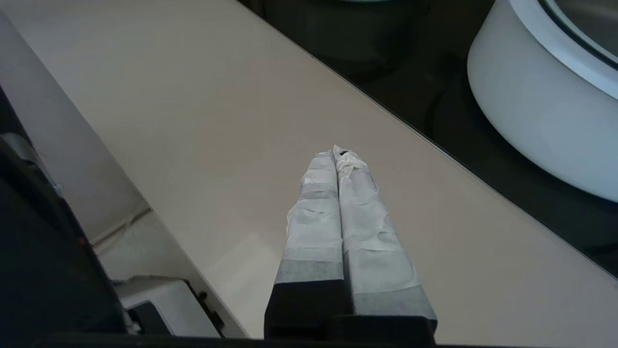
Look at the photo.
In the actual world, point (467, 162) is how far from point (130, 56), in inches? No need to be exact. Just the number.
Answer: 17
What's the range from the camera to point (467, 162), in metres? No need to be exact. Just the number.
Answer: 0.32
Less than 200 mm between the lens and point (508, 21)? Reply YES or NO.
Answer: NO
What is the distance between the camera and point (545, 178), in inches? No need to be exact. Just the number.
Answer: 12
